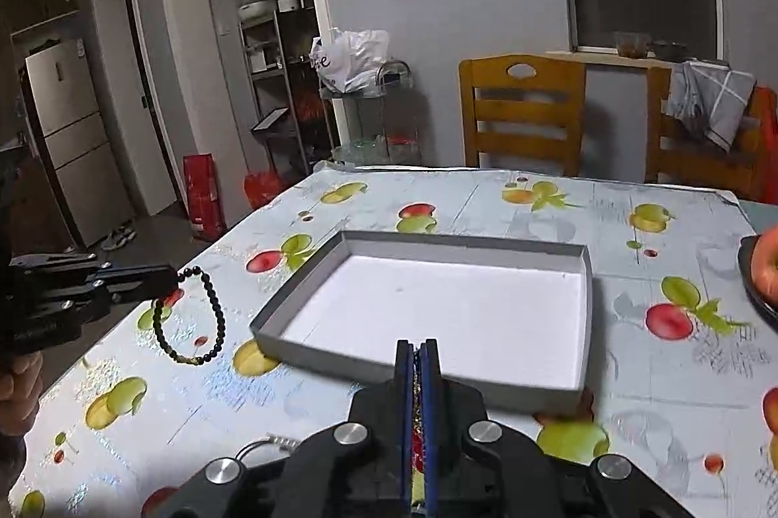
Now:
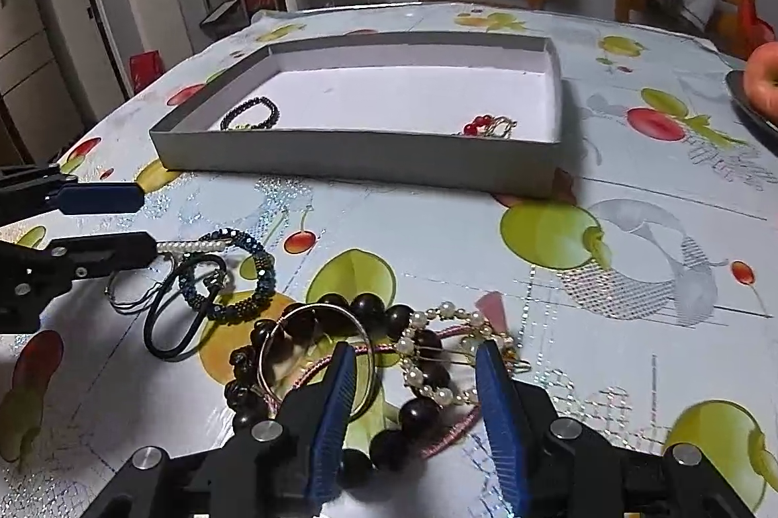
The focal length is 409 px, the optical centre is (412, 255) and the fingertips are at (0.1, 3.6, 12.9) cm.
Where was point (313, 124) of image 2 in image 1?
[387, 329]
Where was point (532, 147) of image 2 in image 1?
[564, 393]
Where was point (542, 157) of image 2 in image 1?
[572, 396]
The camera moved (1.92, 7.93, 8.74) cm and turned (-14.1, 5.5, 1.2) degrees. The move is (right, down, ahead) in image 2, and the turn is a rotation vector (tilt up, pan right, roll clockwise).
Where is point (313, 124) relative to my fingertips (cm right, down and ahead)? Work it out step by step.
Same point in image 1: (387, 329)
Lens distortion: too large to triangulate
Depth ≈ 30.0 cm
Right of the camera ≈ -7.7 cm
Down from the camera ≈ -10.2 cm
From the fingertips = (right, down, depth) - fingertips = (-7.7, -10.2, 30.0) - (0.1, 3.6, 12.9) = (-7.8, -13.8, 17.1) cm
If I closed now, would that point be between the fingertips? no
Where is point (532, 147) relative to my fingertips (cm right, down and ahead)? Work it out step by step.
Same point in image 1: (564, 393)
Lens distortion: too large to triangulate
Depth ≈ 19.3 cm
Right of the camera ≈ 5.9 cm
Down from the camera ≈ -5.4 cm
From the fingertips = (right, down, depth) - fingertips = (5.9, -5.4, 19.3) - (0.1, 3.6, 12.9) = (5.8, -9.0, 6.4) cm
If I closed now, would that point be between the fingertips? no
